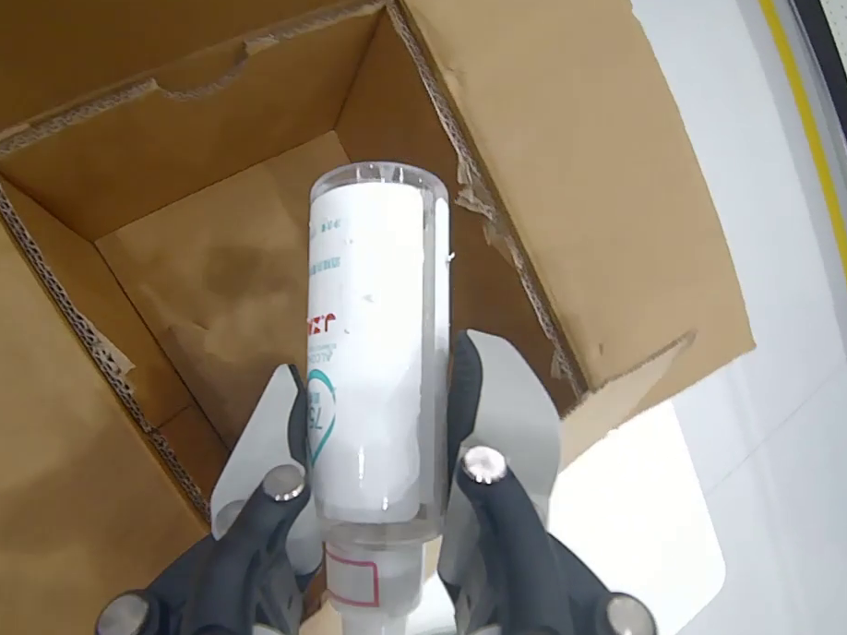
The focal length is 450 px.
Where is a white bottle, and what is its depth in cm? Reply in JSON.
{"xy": [379, 256], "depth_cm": 10.3}
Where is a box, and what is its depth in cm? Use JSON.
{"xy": [60, 317], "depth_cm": 19.1}
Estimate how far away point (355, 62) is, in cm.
29.6
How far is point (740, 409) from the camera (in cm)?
147.7
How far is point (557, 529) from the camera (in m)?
0.487
